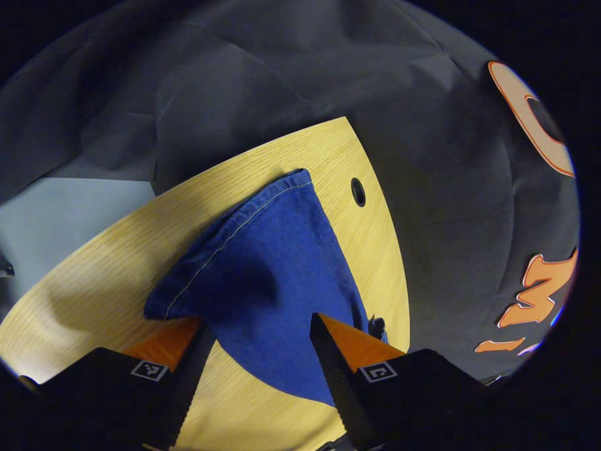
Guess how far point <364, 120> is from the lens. 17 inches from the camera.
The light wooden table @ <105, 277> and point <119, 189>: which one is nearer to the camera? The light wooden table @ <105, 277> is the nearer one.
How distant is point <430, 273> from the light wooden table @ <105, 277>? Looks like 28 inches.
